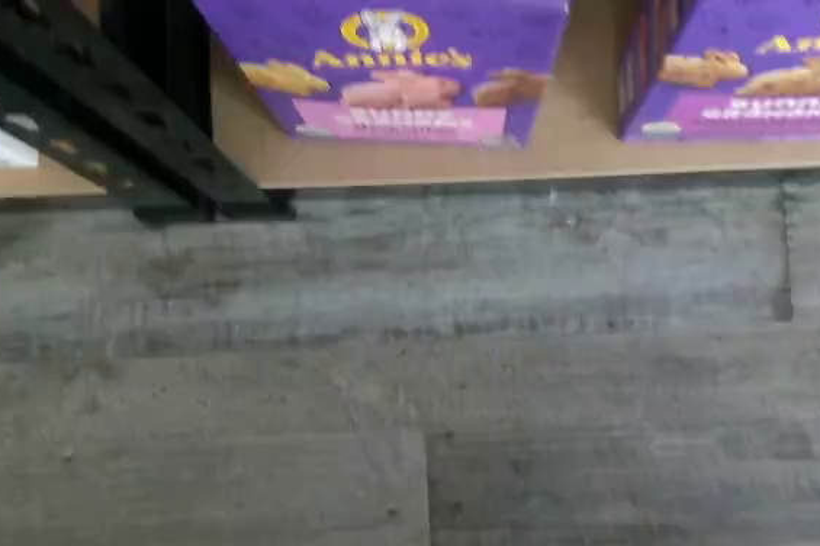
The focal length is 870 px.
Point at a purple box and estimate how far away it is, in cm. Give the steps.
Location: (420, 71)
Opposite edges: (246, 73), (550, 73)
Apparent span = 550 - 246 = 304 px
Physical span ≈ 13.6 cm
Depth = focal length × physical span / apparent span = 870 × 13.6 / 304 = 38.9 cm
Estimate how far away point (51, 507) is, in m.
0.583
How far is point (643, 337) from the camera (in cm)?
57.1
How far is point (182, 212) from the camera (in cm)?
56.8
